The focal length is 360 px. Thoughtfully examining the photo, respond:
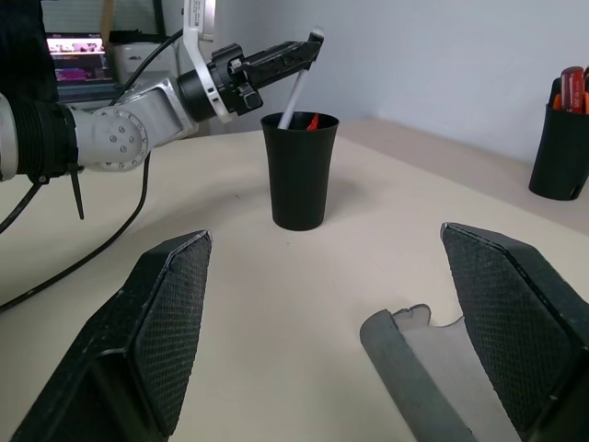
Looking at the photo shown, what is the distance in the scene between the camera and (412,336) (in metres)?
0.264

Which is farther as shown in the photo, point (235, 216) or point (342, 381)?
point (235, 216)

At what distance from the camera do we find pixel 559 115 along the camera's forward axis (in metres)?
0.470

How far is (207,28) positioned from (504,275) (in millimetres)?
343

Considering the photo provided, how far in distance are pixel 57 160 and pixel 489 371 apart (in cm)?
31.9

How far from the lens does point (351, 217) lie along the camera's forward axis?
1.430 ft

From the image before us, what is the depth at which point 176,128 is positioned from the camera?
352 millimetres

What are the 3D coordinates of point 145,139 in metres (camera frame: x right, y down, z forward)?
(-0.133, -0.074, 0.333)

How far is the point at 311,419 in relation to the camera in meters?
0.210

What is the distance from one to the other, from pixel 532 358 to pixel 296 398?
0.183m

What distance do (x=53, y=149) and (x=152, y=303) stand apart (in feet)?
0.914

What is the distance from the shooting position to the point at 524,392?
67mm

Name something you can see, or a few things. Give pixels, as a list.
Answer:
- white marker (294, 95)
- red marker (313, 125)

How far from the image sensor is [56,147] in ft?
0.928

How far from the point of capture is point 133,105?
1.065 ft

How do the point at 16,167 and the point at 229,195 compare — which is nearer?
the point at 16,167

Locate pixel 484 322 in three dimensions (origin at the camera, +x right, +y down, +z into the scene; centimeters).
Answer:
(4.3, 2.3, 8.0)

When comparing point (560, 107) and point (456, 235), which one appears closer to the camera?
point (456, 235)
